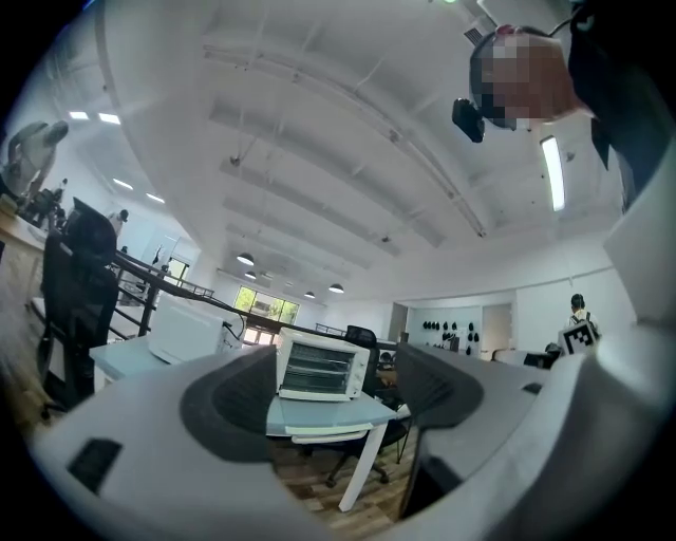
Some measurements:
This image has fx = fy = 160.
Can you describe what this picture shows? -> A wide-angle view from a gripper shows a white toaster oven on a small table in a bright, high-ceilinged workspace, with office chairs and a person whose face is pixelated.
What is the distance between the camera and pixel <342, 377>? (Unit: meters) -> 0.68
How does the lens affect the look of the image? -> Strong fisheye distortion with dark corners
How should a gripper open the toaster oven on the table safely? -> Pull the door handle gently while keeping the oven steady so it doesn't slide on the table.
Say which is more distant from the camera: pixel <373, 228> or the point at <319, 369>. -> pixel <373, 228>
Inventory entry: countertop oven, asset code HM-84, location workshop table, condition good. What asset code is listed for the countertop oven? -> HM-84
